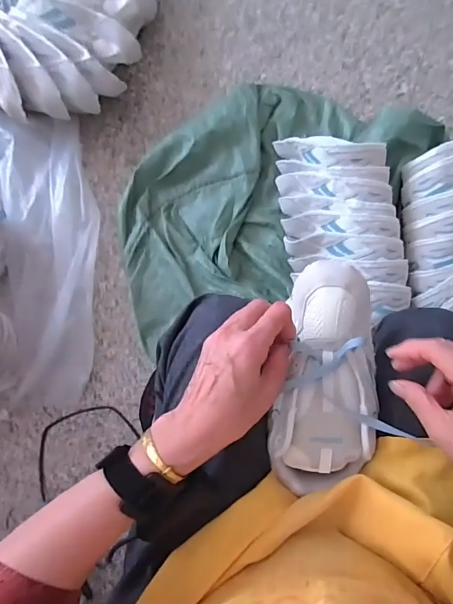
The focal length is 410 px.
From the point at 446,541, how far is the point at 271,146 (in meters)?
0.80

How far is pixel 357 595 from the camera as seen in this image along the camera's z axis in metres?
0.24

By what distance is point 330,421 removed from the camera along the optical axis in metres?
0.36

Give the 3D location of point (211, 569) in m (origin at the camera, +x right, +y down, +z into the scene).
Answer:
(-0.011, 0.229, 0.326)

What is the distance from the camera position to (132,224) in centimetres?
88.7

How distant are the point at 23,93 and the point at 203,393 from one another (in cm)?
75.8

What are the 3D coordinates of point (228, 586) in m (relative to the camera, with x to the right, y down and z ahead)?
(0.004, 0.245, 0.323)

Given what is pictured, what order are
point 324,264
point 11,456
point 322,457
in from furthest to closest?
point 11,456, point 324,264, point 322,457

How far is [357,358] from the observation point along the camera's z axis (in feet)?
1.26

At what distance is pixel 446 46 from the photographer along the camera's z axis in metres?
0.91

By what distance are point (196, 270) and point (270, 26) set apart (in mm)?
560

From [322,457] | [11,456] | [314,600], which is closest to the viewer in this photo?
[314,600]

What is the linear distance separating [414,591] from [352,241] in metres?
0.55

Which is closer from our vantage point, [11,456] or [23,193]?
[11,456]

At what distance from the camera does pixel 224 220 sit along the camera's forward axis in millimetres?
856

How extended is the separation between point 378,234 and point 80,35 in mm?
646

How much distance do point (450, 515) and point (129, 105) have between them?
96.5 centimetres

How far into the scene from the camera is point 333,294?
380 millimetres

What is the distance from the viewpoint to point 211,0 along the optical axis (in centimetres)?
100.5

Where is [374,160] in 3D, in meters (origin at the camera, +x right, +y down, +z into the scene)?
(0.273, -0.243, 0.744)

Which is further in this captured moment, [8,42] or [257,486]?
[8,42]

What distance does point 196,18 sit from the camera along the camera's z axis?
3.293 ft

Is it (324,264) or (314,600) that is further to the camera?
(324,264)
